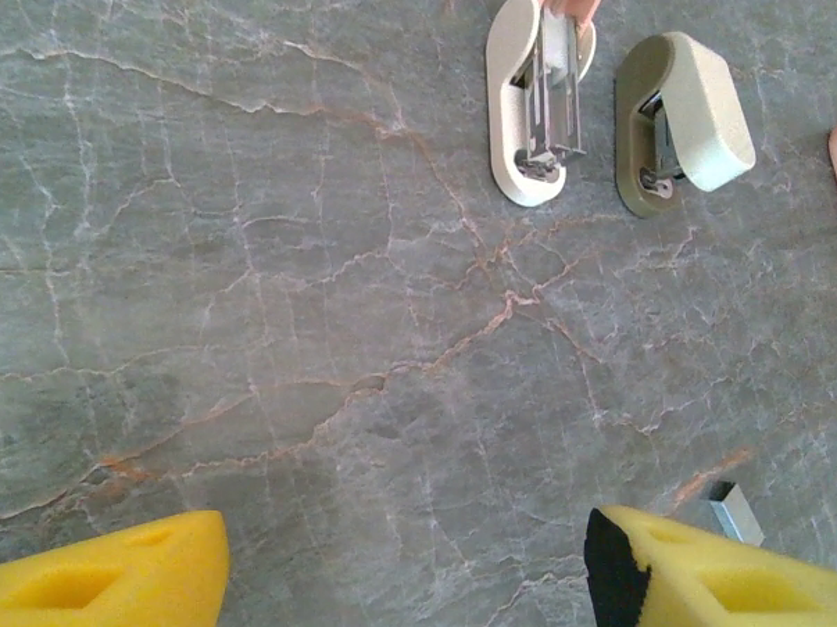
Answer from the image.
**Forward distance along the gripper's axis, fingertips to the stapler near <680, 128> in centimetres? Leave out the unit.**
13.8

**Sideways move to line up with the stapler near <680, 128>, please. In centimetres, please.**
9.7 right

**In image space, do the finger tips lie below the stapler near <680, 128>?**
yes

